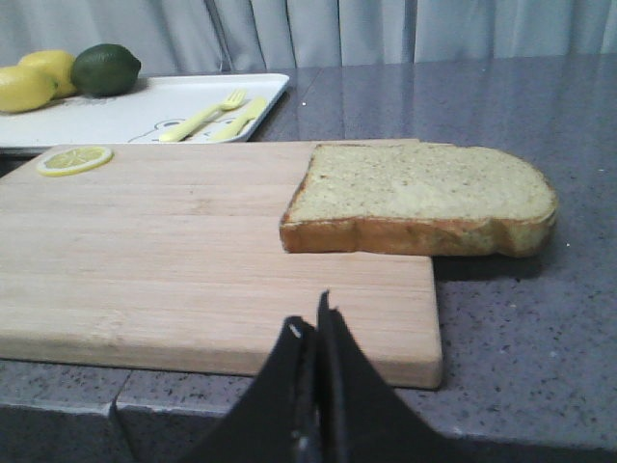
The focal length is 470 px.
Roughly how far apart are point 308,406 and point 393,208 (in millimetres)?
177

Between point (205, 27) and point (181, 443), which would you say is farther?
point (205, 27)

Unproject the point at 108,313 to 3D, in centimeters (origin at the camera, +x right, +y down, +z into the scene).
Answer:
(-9.2, 4.3, 22.2)

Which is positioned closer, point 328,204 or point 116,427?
point 116,427

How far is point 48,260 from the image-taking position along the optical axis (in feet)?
0.875

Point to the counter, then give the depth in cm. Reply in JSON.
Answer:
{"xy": [540, 329], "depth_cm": 21.2}

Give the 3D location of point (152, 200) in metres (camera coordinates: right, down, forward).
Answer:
(-0.104, -0.014, 0.324)

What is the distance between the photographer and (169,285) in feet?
0.778

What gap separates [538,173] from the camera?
10.98 inches

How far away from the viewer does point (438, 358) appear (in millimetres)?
185

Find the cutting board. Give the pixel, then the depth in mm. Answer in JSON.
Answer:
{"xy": [194, 261], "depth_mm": 254}

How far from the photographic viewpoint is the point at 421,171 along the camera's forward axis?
28.8cm

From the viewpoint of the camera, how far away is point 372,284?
22.5 cm

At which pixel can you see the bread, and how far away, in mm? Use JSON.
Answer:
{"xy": [419, 198], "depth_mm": 258}

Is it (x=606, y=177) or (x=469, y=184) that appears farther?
(x=606, y=177)

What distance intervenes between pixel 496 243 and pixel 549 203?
0.129 feet

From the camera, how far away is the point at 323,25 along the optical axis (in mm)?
711

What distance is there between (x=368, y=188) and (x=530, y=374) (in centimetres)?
12.6

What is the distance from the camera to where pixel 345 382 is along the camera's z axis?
8.2 cm

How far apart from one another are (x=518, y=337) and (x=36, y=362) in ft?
0.716
